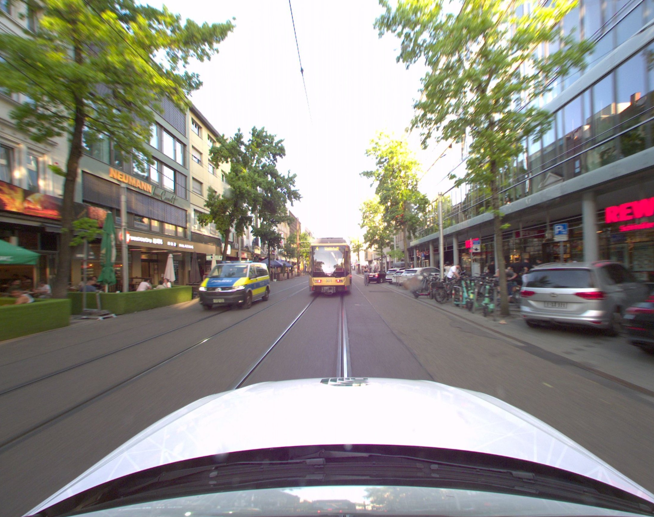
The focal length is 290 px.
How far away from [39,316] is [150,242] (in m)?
10.0

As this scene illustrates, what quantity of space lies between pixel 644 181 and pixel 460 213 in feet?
41.1

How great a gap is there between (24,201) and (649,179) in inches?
843

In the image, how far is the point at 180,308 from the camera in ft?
43.6

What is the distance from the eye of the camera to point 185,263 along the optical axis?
2658 centimetres

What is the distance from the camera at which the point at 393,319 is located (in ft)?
28.9

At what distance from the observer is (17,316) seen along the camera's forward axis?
7.96 m

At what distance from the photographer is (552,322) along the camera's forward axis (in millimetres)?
6215

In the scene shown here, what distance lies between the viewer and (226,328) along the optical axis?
318 inches

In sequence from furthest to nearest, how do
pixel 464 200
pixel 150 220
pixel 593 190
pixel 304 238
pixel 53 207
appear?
pixel 304 238
pixel 464 200
pixel 150 220
pixel 53 207
pixel 593 190

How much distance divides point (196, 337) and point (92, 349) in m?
1.95

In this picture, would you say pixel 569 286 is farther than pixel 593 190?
No

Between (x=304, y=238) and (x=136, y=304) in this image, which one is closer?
(x=136, y=304)

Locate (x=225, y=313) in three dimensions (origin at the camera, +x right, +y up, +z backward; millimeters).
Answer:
(-3768, -2059, -11016)

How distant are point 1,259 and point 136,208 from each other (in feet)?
47.5

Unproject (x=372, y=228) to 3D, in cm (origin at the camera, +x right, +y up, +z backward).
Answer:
(603, 386, -3813)

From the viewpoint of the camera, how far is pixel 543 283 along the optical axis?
21.7ft

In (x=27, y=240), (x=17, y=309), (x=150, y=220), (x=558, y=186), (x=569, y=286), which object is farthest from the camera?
(x=150, y=220)

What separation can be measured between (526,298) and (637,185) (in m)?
6.67

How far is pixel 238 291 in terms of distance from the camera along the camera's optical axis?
1167 cm

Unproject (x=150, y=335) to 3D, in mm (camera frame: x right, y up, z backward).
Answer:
(-4389, -1924, -7455)

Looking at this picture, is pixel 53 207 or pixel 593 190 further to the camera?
pixel 53 207

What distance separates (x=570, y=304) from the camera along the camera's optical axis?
6.13 metres
